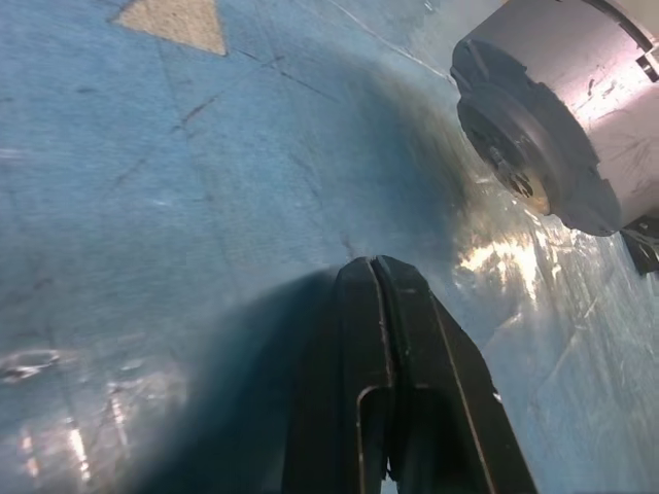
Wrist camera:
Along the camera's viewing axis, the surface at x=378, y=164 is 145 mm out.
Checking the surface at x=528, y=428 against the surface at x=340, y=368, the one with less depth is the surface at x=340, y=368.
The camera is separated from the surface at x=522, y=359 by 167 mm.
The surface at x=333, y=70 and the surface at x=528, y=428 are 152 mm apart.
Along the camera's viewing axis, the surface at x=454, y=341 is 67 mm out.
